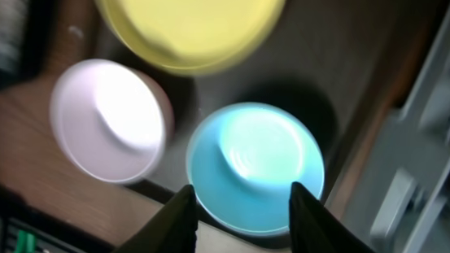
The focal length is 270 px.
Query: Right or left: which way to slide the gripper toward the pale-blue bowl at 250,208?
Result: Right
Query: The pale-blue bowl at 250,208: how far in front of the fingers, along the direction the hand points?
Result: 12.3 cm
